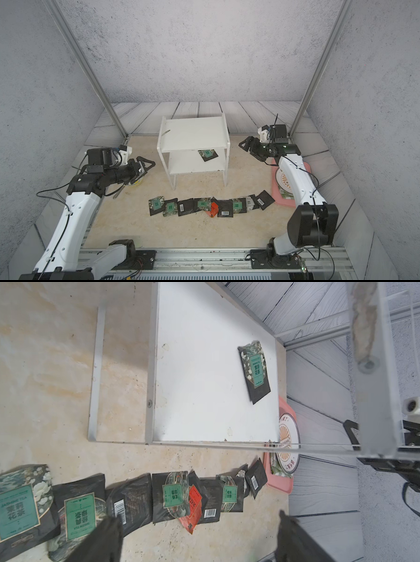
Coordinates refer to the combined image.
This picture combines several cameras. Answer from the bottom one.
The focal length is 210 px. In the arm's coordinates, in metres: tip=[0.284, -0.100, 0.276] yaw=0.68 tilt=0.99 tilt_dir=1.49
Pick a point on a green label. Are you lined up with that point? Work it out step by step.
Green label: at (255, 370)
Going straight down, the gripper lands at: (45, 471)
Offset right in the picture ≈ 0.239 m
Offset up in the picture ≈ 0.141 m
Picture right, in the arm's axes = (cos(yaw), sin(yaw)) = (cos(0.68), sin(0.68)) = (0.778, 0.629)
Picture up, in the arm's axes = (-sin(yaw), cos(yaw)) = (-0.629, 0.778)
Move = offset right * picture right + offset up * picture up = 0.239 * (0.778, 0.629) + 0.141 * (-0.629, 0.778) = (0.097, 0.260) m
Goal = tip + move = (0.284, -0.100) + (0.097, 0.260) = (0.381, 0.160) m
Length of the move = sqrt(0.097^2 + 0.260^2) = 0.278 m
Lined up (within 0.02 m)? 0.278 >= 0.02, so no
